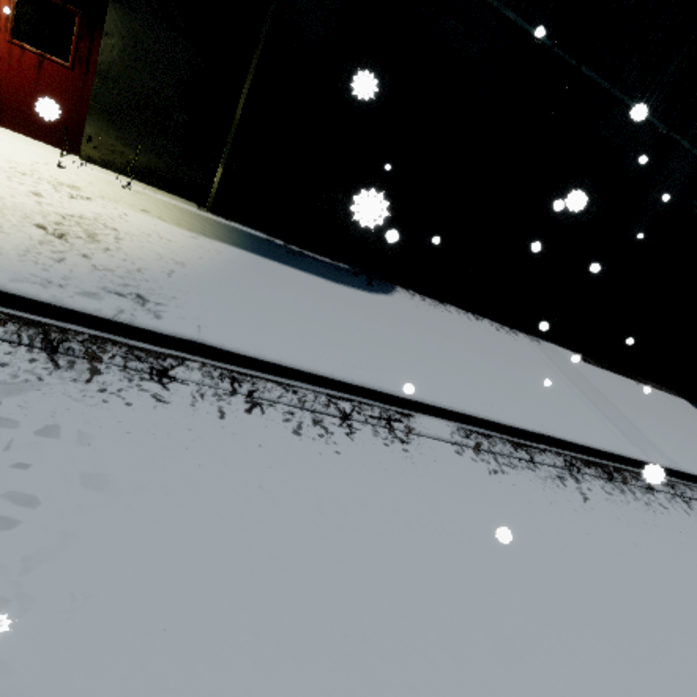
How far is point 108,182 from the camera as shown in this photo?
26.8 feet

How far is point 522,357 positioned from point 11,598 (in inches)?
357

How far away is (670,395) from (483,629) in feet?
39.5

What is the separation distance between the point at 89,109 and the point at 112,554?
292 inches

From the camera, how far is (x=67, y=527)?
3278 millimetres

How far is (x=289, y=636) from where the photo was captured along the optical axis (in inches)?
127

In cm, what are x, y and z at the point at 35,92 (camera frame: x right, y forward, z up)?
(-464, 805, 380)

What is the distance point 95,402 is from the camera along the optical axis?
14.2ft

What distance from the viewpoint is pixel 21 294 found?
4.72 m

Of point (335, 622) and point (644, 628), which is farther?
point (644, 628)

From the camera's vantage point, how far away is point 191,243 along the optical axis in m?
7.51

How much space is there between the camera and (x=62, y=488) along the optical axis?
3494mm

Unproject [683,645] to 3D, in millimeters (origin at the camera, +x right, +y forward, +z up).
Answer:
(3376, 4734, -2993)

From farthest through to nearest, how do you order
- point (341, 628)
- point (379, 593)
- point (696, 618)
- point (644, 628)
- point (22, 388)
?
point (696, 618) → point (644, 628) → point (22, 388) → point (379, 593) → point (341, 628)

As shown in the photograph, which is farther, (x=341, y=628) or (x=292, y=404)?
(x=292, y=404)

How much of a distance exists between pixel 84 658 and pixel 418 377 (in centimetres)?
501

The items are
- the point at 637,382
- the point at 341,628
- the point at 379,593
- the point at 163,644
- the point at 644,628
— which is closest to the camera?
the point at 163,644

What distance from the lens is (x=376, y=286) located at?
31.9 feet

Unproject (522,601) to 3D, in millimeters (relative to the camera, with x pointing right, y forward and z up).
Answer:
(1569, 4334, -2275)

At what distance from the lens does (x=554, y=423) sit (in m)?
7.63

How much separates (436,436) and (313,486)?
2148mm

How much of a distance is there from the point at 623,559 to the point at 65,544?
5.71m

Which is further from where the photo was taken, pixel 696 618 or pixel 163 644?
pixel 696 618
